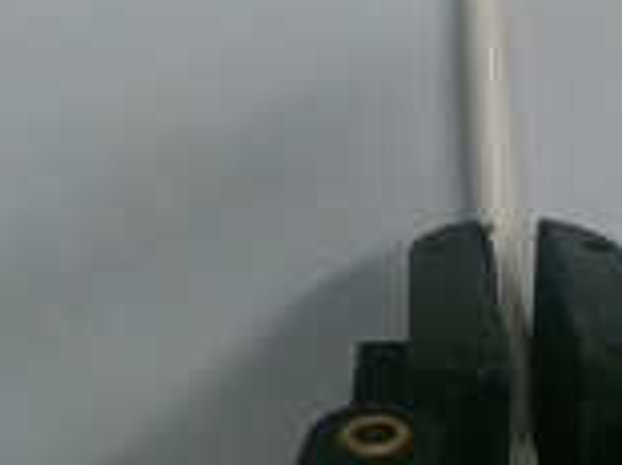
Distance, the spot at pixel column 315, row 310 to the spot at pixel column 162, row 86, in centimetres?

It comes to 4.0 cm.

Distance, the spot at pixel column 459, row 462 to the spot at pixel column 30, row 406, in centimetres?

It comes to 5.9 cm.

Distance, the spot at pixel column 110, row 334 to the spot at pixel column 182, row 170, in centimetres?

It comes to 2.4 cm.

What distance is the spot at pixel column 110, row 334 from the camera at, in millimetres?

I'd estimate 115 mm.

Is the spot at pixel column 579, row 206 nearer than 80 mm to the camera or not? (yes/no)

no

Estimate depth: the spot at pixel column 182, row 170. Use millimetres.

123 mm from the camera.

